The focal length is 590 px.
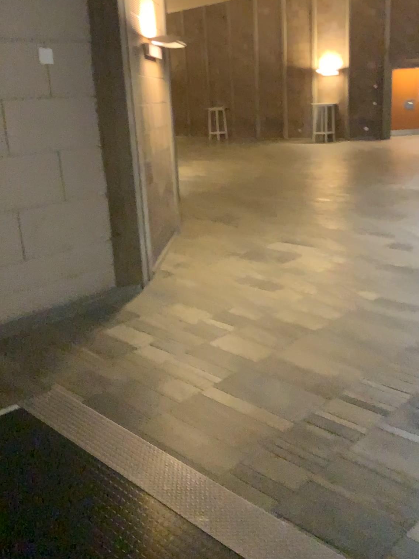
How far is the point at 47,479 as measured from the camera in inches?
102

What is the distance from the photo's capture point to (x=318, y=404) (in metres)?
3.14

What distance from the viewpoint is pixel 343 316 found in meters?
4.28

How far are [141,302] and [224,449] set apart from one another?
216 cm

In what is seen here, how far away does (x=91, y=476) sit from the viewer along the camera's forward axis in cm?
261

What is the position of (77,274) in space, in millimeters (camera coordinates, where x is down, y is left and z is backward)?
(-39, 1098, -4903)

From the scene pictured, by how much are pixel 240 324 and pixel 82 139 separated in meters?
1.96

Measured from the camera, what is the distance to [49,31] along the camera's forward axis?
4298 mm

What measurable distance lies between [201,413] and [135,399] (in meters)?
0.41

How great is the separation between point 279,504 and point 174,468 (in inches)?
20.1

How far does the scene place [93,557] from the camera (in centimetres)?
215

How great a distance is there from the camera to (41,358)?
3.90m

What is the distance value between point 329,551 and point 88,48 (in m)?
3.95

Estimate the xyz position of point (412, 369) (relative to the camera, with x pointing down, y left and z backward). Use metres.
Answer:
(0.52, -1.19, -3.46)

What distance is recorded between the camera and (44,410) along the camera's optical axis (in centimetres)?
322

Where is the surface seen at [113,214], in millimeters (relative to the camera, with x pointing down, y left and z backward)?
(-557, 817, -4981)

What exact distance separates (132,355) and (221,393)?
80cm

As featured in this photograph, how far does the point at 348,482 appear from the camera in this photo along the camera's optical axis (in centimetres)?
252
